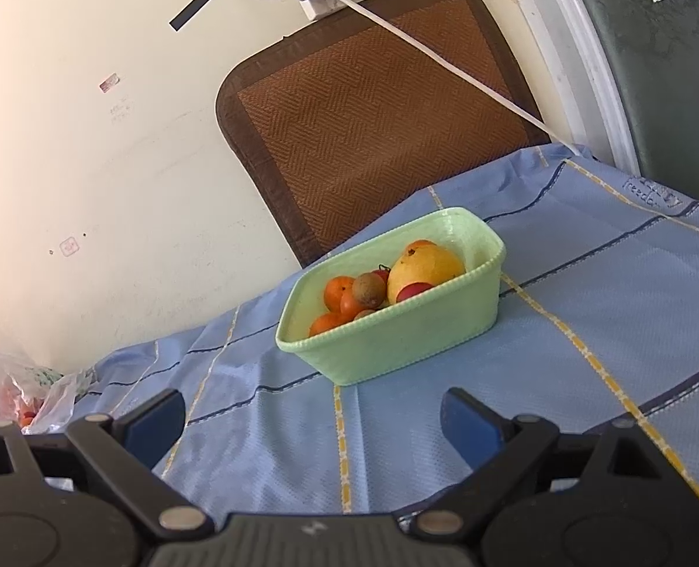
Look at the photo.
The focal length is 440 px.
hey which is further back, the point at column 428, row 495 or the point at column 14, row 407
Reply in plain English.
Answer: The farther one is the point at column 14, row 407.
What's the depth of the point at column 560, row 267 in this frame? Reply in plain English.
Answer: Roughly 317 mm from the viewpoint.
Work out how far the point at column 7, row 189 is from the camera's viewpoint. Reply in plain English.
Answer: 534 mm, roughly.
